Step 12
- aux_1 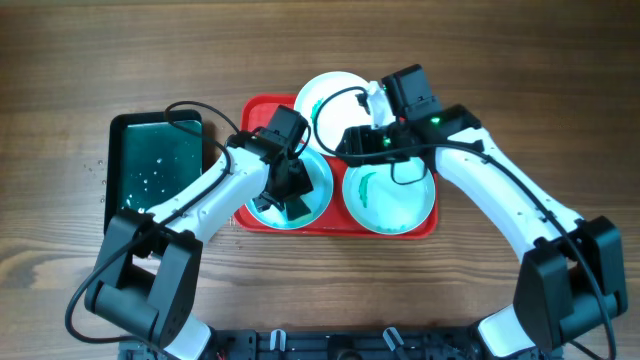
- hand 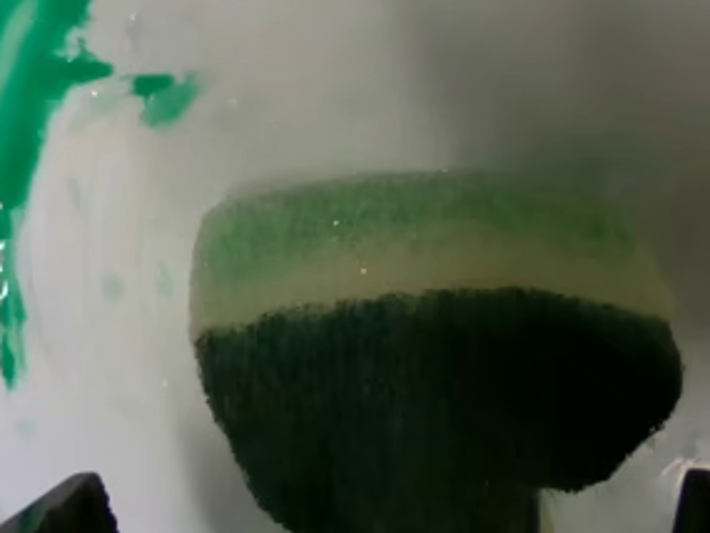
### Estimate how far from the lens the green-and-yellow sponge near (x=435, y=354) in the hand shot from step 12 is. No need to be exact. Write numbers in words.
Three inches

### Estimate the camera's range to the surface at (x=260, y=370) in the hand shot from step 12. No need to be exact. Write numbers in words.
Three inches

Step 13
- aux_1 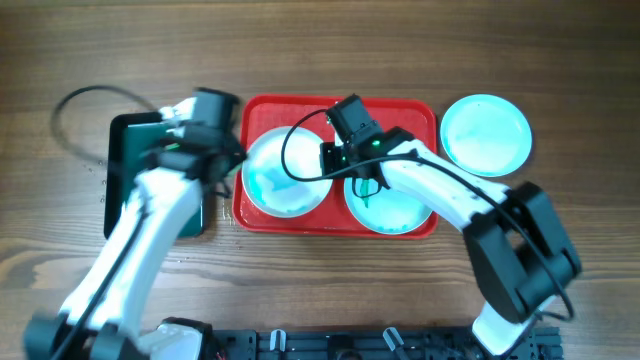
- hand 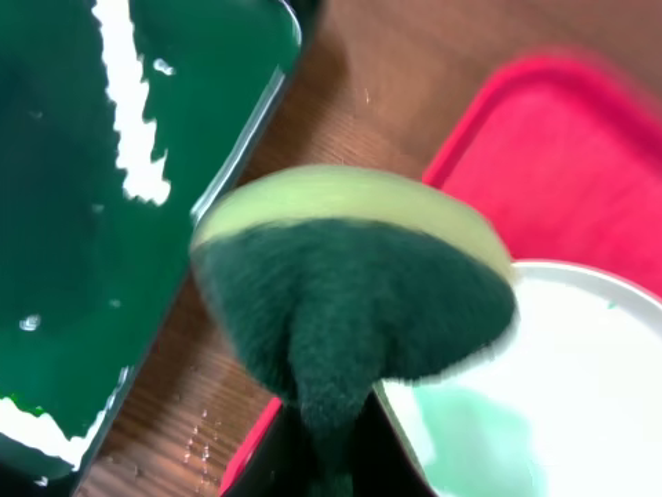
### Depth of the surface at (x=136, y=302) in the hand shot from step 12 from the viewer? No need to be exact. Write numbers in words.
Four inches

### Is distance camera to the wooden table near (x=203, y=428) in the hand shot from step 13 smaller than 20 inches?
Yes

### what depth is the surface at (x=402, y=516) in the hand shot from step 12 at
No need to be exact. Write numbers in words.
Three inches

